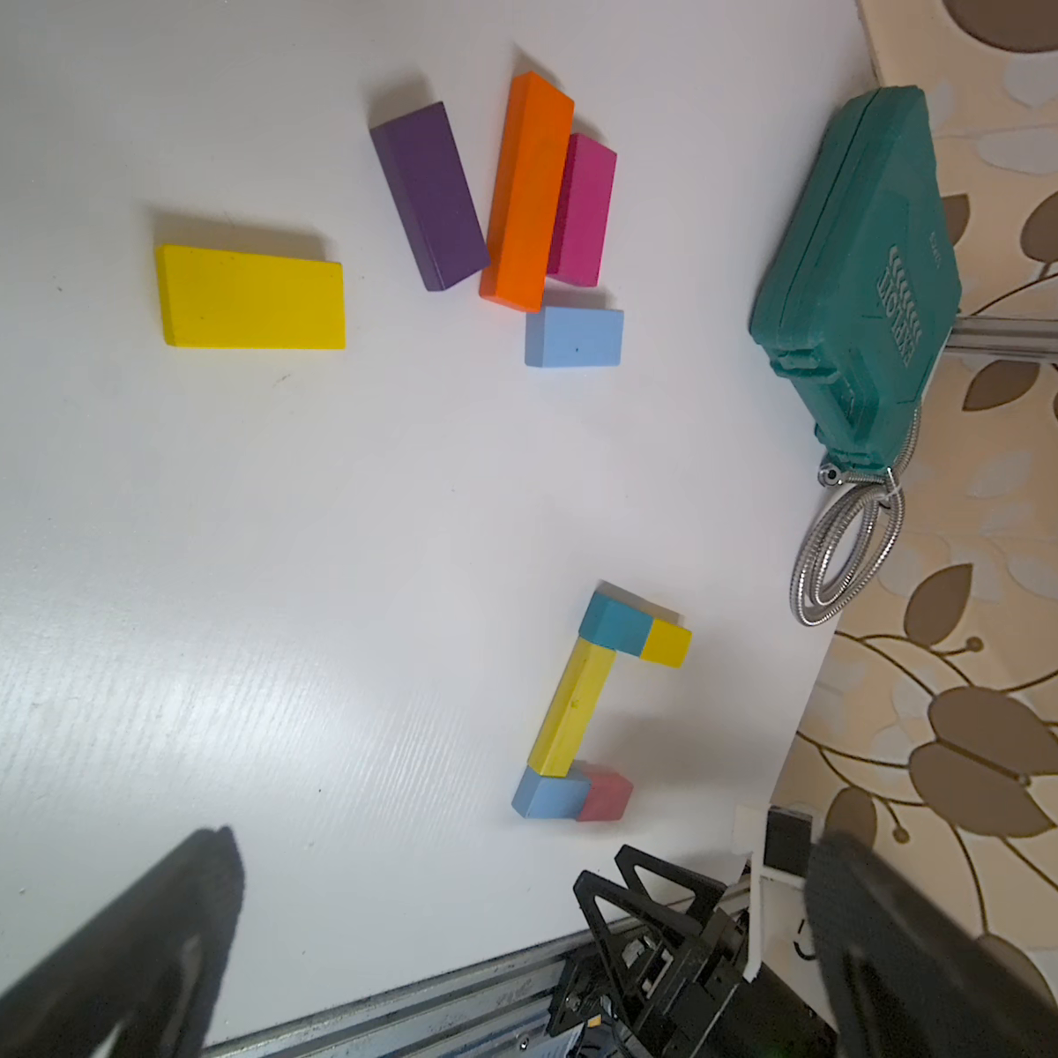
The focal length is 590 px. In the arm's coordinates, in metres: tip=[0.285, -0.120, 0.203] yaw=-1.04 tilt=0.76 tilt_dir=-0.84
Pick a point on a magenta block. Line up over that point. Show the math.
Magenta block: at (582, 209)
Where the gripper would land: (189, 545)
Offset right in the image: about 0.187 m
Offset up in the image: about 0.122 m
Image right, in the arm's axes = (cos(yaw), sin(yaw)) = (cos(-1.04), sin(-1.04)) = (0.506, -0.862)
Image up, in the arm's axes = (-sin(yaw), cos(yaw)) = (0.862, 0.506)
Move = offset right * image right + offset up * image up = 0.187 * (0.506, -0.862) + 0.122 * (0.862, 0.506) = (0.200, -0.099) m
Goal = tip + move = (0.285, -0.120) + (0.200, -0.099) = (0.485, -0.219) m
Distance to move = sqrt(0.200^2 + (-0.099)^2) = 0.223 m
Lined up before the move (within 0.02 m)? 0.223 >= 0.02, so no
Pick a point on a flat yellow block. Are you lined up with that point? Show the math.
Flat yellow block: at (251, 297)
Where the gripper would land: (189, 545)
Offset right in the image: about 0.029 m
Offset up in the image: about 0.083 m
Image right, in the arm's axes = (cos(yaw), sin(yaw)) = (cos(-1.04), sin(-1.04)) = (0.506, -0.862)
Image up, in the arm's axes = (-sin(yaw), cos(yaw)) = (0.862, 0.506)
Move = offset right * image right + offset up * image up = 0.029 * (0.506, -0.862) + 0.083 * (0.862, 0.506) = (0.086, 0.017) m
Goal = tip + move = (0.285, -0.120) + (0.086, 0.017) = (0.371, -0.103) m
Distance to move = sqrt(0.086^2 + 0.017^2) = 0.088 m
Lined up (within 0.02 m)? 0.088 >= 0.02, so no
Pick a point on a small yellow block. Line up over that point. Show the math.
Small yellow block: at (667, 643)
Where the gripper would land: (189, 545)
Offset right in the image: about 0.295 m
Offset up in the image: about -0.143 m
Image right, in the arm's axes = (cos(yaw), sin(yaw)) = (cos(-1.04), sin(-1.04)) = (0.506, -0.862)
Image up, in the arm's axes = (-sin(yaw), cos(yaw)) = (0.862, 0.506)
Move = offset right * image right + offset up * image up = 0.295 * (0.506, -0.862) + (-0.143) * (0.862, 0.506) = (0.026, -0.327) m
Goal = tip + move = (0.285, -0.120) + (0.026, -0.327) = (0.311, -0.447) m
Distance to move = sqrt(0.026^2 + (-0.327)^2) = 0.328 m
Lined up before the move (within 0.02 m)? 0.328 >= 0.02, so no
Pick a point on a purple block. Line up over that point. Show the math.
Purple block: at (430, 196)
Where the gripper would land: (189, 545)
Offset right in the image: about 0.103 m
Offset up in the image: about 0.120 m
Image right, in the arm's axes = (cos(yaw), sin(yaw)) = (cos(-1.04), sin(-1.04)) = (0.506, -0.862)
Image up, in the arm's axes = (-sin(yaw), cos(yaw)) = (0.862, 0.506)
Move = offset right * image right + offset up * image up = 0.103 * (0.506, -0.862) + 0.120 * (0.862, 0.506) = (0.156, -0.028) m
Goal = tip + move = (0.285, -0.120) + (0.156, -0.028) = (0.441, -0.148) m
Distance to move = sqrt(0.156^2 + (-0.028)^2) = 0.158 m
Lined up before the move (within 0.02 m)? 0.158 >= 0.02, so no
